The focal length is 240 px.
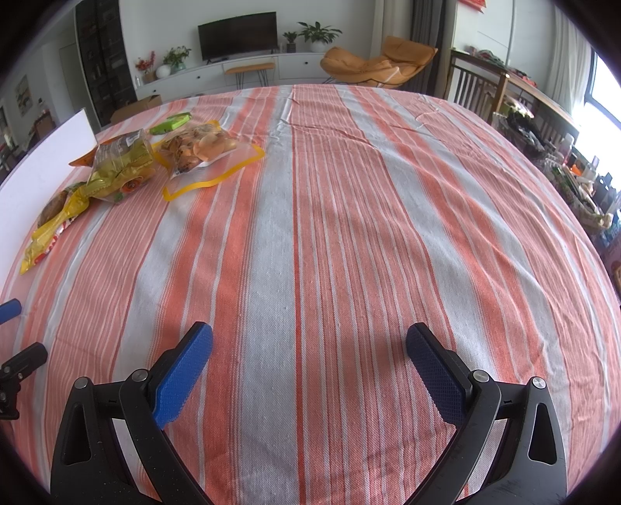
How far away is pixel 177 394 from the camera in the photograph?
0.067 m

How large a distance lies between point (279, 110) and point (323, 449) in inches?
13.99

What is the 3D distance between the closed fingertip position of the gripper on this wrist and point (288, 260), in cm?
3.7

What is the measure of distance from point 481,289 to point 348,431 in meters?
0.111

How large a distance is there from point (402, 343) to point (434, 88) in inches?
95.65

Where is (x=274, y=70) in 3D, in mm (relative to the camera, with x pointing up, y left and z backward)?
(1866, 330, -1846)

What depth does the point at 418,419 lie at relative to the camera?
0.082 meters

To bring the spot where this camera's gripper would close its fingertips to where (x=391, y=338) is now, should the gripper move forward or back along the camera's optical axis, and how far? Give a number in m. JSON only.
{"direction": "back", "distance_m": 0.021}

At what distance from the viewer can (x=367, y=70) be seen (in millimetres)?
1166

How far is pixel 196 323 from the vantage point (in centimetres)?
10.3

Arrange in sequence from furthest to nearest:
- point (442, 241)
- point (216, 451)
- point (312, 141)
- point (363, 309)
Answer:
point (312, 141), point (442, 241), point (363, 309), point (216, 451)

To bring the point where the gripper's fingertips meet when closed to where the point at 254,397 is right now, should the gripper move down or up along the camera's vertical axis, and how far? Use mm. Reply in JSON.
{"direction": "down", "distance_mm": 27}

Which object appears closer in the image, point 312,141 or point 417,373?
point 417,373

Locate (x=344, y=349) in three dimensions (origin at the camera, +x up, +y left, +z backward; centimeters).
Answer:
(-4.4, -1.7, -10.6)

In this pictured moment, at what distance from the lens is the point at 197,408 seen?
0.285 feet

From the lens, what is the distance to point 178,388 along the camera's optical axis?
6.9 centimetres

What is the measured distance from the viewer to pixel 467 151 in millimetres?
230

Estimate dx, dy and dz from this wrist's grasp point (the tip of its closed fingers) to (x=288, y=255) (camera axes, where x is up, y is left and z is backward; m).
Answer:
(0.037, 0.012, -0.010)

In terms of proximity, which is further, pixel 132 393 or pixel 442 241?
pixel 442 241

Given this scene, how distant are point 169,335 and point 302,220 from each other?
10.8 cm

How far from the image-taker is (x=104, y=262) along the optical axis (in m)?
0.138

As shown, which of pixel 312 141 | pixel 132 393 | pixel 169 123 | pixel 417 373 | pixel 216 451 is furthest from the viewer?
pixel 169 123

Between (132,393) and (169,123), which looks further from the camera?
(169,123)

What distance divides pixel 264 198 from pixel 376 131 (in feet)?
0.555

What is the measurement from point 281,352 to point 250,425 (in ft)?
0.126

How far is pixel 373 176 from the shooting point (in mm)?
188

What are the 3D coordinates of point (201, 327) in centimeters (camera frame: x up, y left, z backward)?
(-3.3, 4.9, -9.9)
